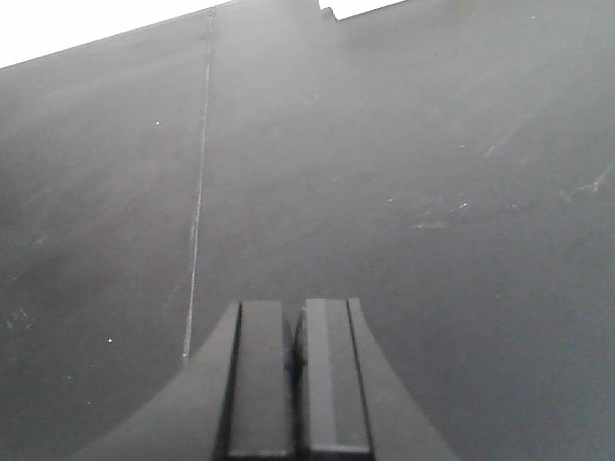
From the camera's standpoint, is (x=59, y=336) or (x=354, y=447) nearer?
(x=354, y=447)

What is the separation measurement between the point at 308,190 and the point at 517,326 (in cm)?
16.6

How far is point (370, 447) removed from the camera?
0.07 m

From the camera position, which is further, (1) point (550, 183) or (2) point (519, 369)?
(1) point (550, 183)

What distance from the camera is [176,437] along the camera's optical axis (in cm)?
7.0

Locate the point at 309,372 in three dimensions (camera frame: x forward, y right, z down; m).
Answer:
(0.089, 0.000, 0.025)

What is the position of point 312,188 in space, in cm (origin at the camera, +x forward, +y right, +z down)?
(35.1, 0.3, -2.9)

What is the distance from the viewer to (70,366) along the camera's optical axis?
0.926ft

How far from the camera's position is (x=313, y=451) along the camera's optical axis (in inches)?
2.93

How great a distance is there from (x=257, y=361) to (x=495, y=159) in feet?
0.91

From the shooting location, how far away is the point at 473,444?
207 millimetres

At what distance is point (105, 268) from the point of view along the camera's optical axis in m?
0.34

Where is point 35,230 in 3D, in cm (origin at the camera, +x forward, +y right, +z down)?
(40.0, -21.8, 0.0)

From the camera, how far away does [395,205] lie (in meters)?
0.32

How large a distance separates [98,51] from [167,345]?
0.57 m

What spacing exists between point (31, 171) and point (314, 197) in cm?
30.6

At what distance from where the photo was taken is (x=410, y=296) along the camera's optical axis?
263 mm

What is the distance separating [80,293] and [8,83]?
51.0 centimetres

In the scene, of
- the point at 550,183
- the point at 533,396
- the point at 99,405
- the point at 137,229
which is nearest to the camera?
the point at 533,396

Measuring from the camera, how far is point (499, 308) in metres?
0.24

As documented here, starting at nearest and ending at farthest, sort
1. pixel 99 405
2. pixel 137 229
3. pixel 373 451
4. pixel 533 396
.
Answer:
1. pixel 373 451
2. pixel 533 396
3. pixel 99 405
4. pixel 137 229

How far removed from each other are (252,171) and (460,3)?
30.7 cm

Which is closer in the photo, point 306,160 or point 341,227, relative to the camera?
point 341,227
